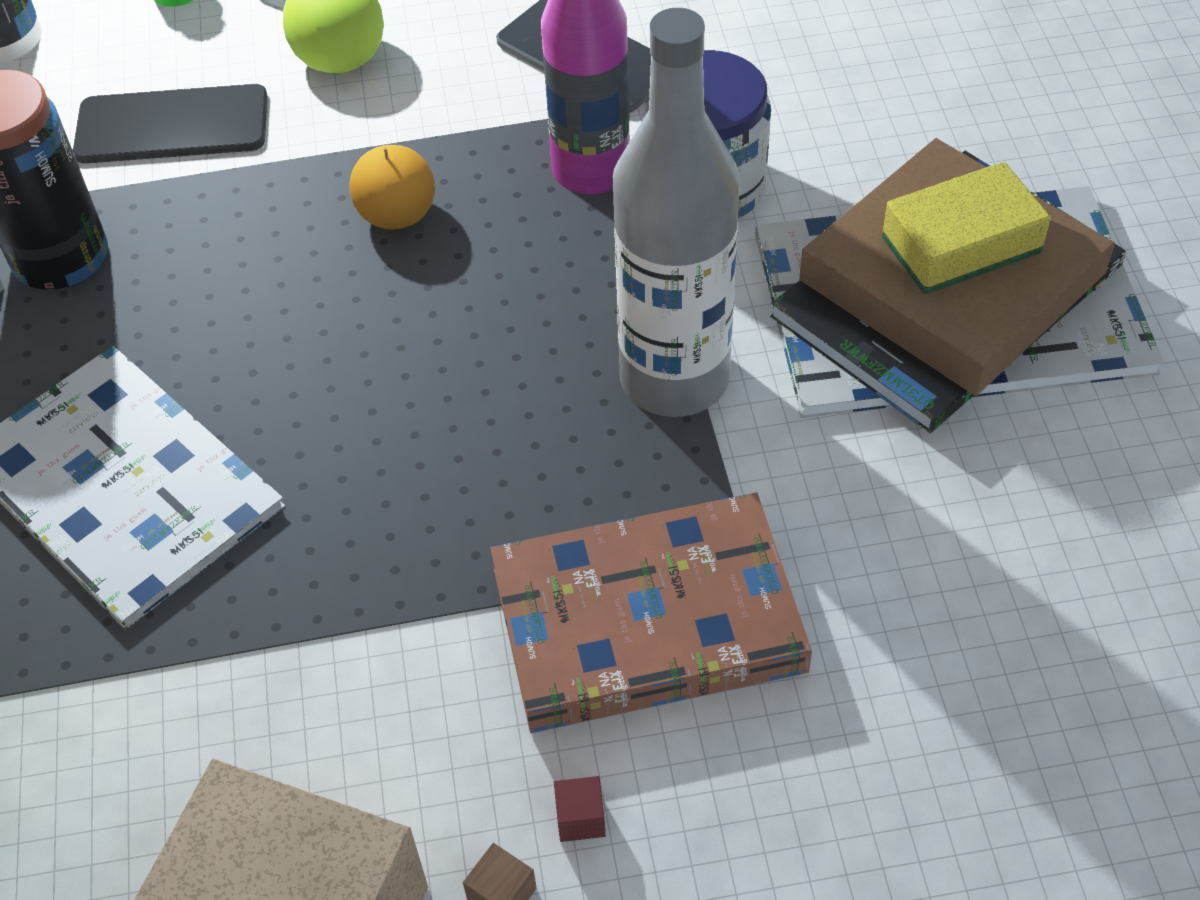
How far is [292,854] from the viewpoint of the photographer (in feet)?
2.849

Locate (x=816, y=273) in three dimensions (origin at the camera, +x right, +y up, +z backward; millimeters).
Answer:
(148, 121, -1146)

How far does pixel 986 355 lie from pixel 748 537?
19.8 cm

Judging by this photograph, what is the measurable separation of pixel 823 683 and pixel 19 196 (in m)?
0.625

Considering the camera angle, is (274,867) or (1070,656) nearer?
(274,867)

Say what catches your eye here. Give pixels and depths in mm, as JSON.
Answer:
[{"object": "cube", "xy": [579, 808], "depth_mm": 941}, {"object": "box", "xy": [961, 313], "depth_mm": 1101}]

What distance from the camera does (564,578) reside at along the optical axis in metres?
1.028

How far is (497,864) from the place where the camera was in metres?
0.921

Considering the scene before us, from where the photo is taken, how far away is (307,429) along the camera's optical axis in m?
1.135

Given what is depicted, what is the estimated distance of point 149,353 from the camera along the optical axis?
117.9 centimetres

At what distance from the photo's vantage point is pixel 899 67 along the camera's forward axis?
4.372 feet

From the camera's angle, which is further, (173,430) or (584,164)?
(584,164)

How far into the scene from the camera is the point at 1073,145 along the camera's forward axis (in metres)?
1.275

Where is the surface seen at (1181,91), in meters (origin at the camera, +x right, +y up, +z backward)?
(0.453, 0.279, -1.306)

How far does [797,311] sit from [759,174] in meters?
0.125

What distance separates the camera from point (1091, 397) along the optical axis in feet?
3.716

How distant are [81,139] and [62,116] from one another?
1.72 inches
